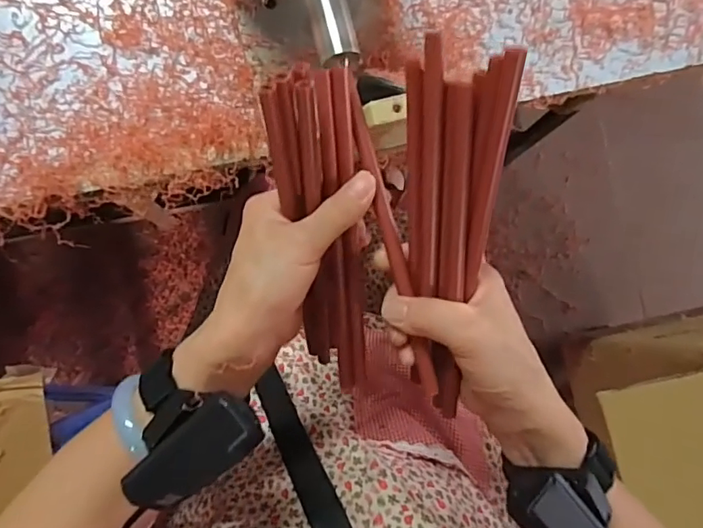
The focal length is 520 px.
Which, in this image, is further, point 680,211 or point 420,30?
point 680,211

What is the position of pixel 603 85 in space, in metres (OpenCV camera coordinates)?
(0.194, -0.137, 0.401)

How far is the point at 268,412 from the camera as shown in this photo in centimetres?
43.6

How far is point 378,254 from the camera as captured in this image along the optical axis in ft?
1.054

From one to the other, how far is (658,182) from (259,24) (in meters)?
1.136

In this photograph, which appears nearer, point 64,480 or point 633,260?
point 64,480

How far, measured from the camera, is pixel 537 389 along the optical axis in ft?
0.979

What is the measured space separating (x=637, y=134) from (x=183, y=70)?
1.131 meters

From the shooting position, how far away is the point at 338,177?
1.024ft

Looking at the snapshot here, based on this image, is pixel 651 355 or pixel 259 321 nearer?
pixel 259 321

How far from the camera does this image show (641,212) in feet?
3.977

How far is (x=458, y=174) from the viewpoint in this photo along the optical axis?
0.275 m

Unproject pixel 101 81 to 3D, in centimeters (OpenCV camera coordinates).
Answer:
(-17.9, -13.0, 37.2)

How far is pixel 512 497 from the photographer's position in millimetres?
290

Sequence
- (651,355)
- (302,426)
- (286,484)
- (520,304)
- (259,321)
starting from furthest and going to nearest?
1. (520,304)
2. (651,355)
3. (302,426)
4. (286,484)
5. (259,321)

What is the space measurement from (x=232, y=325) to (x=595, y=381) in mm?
617

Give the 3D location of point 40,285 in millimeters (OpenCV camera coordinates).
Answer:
(-637, 44, 1065)

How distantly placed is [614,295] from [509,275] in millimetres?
264

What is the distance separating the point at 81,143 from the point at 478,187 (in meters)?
0.274

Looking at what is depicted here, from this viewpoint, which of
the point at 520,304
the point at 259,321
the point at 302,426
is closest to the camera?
the point at 259,321

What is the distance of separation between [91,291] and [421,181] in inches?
40.05

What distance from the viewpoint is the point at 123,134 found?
36.6cm

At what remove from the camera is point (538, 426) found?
0.306 m
